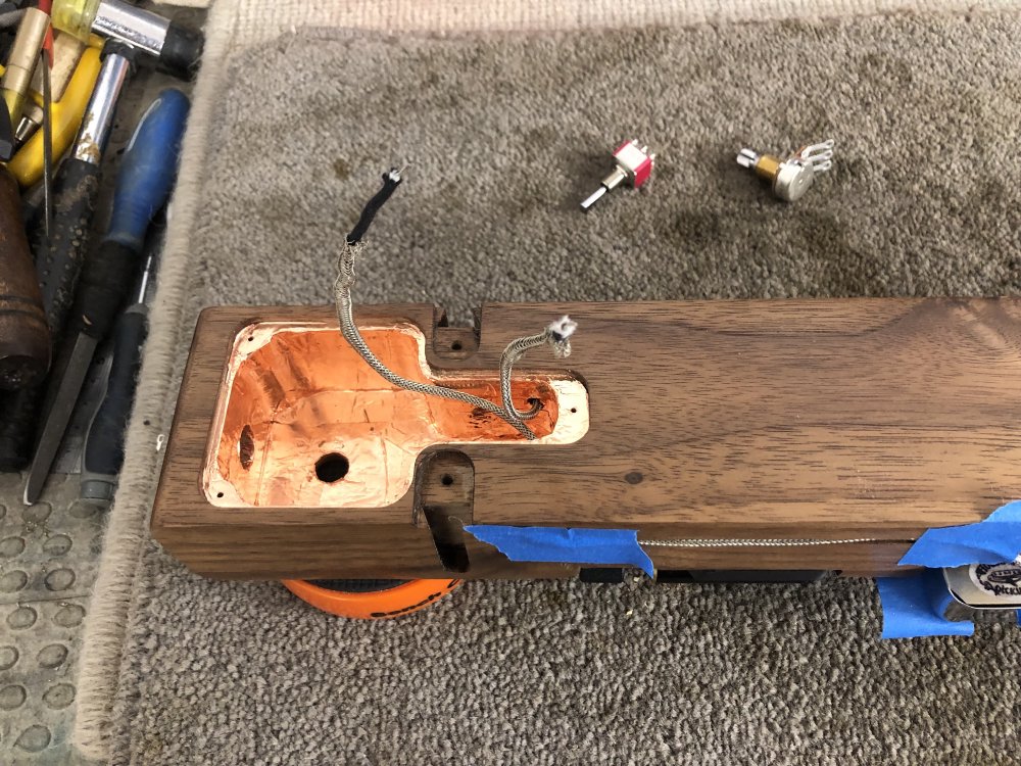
Operator: length the metal object on carpet at (790, 169) please
Robot: It measures roughly 3.7 cm.
Operator: length the blue-handled screwdriver at (113, 262) please
Robot: Somewhere around 17.5 cm.
Operator: Next: the blue painter's tape at (565, 544) or the copper foil lining at (353, 417), which is closer to the camera?
Robot: The blue painter's tape, by the look of it.
